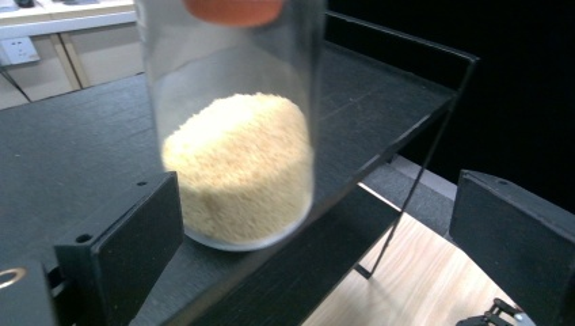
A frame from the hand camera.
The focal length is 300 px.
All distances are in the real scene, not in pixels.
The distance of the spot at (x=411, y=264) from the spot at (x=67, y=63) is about 154 centimeters.
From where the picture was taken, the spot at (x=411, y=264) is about 46 centimeters away.
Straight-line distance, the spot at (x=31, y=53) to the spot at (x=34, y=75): 9 centimeters.
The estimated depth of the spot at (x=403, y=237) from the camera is 50 centimeters.
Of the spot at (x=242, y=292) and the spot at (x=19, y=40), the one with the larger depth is the spot at (x=19, y=40).
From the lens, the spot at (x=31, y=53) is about 116 centimeters away.
